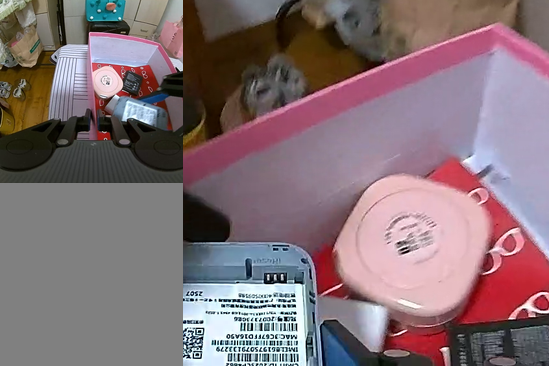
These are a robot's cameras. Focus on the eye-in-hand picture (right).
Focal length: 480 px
- Need depth of the grey router located at [232, 359] from the camera. (Unit: centimeters) No need to be exact.
- 13 centimeters
- In terms of distance from the camera, does the spot at pixel [547, 233] exceed the spot at pixel [322, 21]? Reply YES or NO.
- NO
- Which object has the greater depth, the spot at pixel [449, 65] or the spot at pixel [300, 10]?
- the spot at pixel [300, 10]
- How far away does the spot at pixel [259, 197] sit from the point where this was shot? (Unit: centimeters) No need to be exact.
- 22 centimeters
